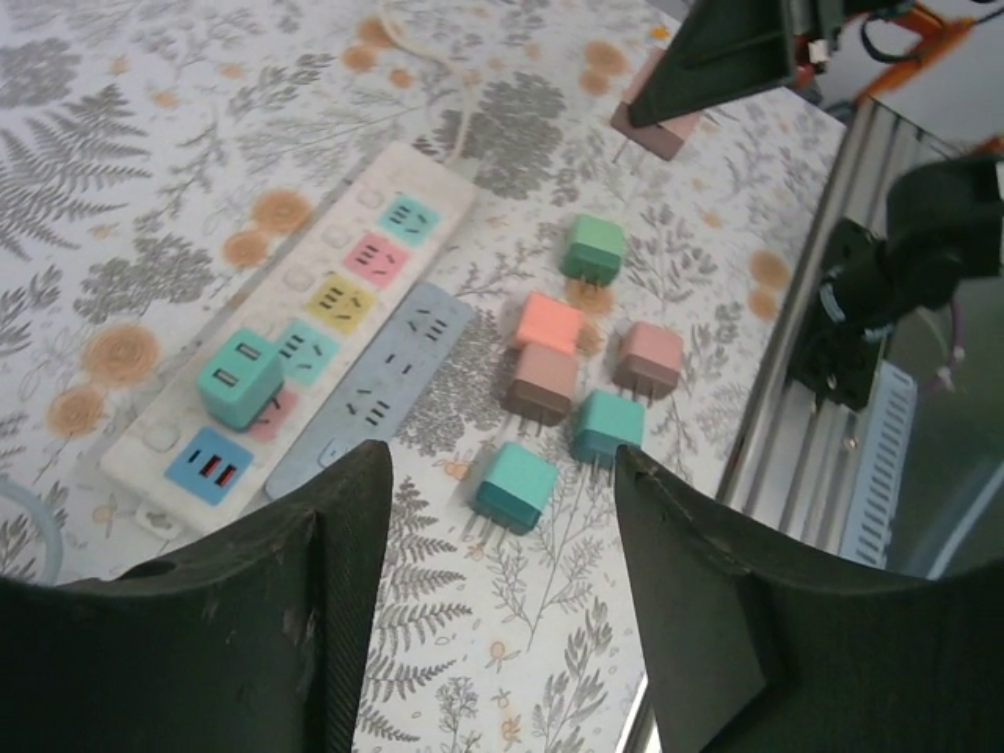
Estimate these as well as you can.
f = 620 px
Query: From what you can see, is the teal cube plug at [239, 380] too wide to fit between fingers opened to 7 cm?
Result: nope
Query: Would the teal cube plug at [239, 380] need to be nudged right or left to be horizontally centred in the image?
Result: right
